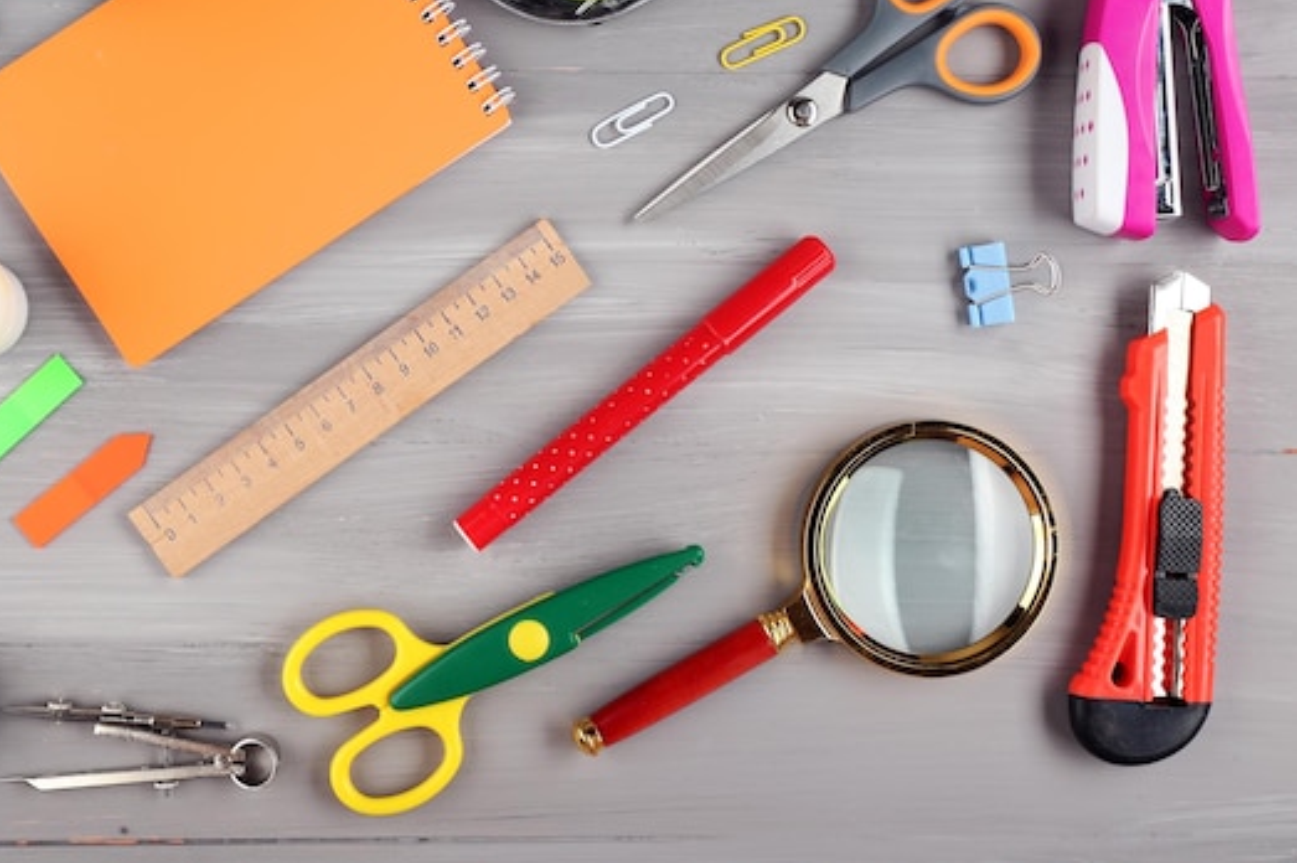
Give me the width of the magnifying glass at column 889, row 571, please. Measure in centimetres. A rough figure will do. Write numbers in words. seven centimetres
check: width of the wooden ruler at column 358, row 400 < 1.1 centimetres? Reply YES or NO. NO
How wide is the yellow handled scissors at column 462, row 670 from the gripper's point of view (centimetres)? A rough figure will do. Write numbers in words. five centimetres
Please, the length of the wooden ruler at column 358, row 400 (centimetres)? A rough figure will do. Write numbers in words. sixteen centimetres
